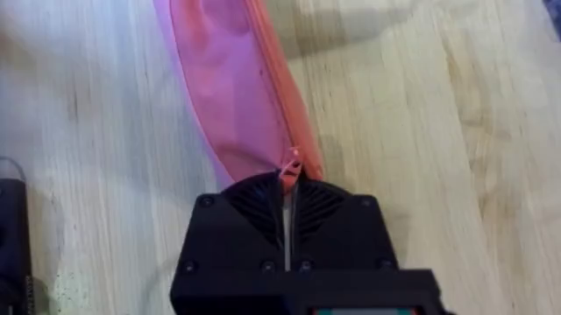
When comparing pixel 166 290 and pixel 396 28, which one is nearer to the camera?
pixel 166 290

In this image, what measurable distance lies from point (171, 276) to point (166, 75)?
0.171m

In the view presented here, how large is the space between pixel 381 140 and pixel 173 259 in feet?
0.675

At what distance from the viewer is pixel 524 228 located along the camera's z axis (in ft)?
0.942

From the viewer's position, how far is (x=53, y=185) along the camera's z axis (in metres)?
0.265

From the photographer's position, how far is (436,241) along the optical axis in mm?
281

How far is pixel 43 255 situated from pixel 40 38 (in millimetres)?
185

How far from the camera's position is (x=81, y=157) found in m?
0.269

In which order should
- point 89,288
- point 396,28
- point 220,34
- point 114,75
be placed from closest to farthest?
point 220,34 < point 89,288 < point 114,75 < point 396,28

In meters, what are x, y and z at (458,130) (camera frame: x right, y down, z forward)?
(0.159, -0.020, 0.294)

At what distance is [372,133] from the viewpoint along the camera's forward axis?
11.36 inches

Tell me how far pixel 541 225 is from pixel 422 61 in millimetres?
183

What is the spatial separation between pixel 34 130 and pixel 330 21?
0.905 feet

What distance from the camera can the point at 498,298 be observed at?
0.278 meters

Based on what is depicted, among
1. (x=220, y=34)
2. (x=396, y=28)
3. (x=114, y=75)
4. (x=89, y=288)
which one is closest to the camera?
(x=220, y=34)

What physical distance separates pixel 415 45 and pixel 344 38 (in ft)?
0.226

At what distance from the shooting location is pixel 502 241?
0.934ft

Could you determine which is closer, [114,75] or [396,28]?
[114,75]

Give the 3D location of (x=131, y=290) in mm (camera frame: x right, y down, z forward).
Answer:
(-124, 112, 259)

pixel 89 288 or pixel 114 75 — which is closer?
pixel 89 288

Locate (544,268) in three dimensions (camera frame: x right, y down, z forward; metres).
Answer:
(0.231, 0.103, 0.284)

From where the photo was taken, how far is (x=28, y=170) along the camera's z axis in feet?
0.870

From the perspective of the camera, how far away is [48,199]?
0.264 metres
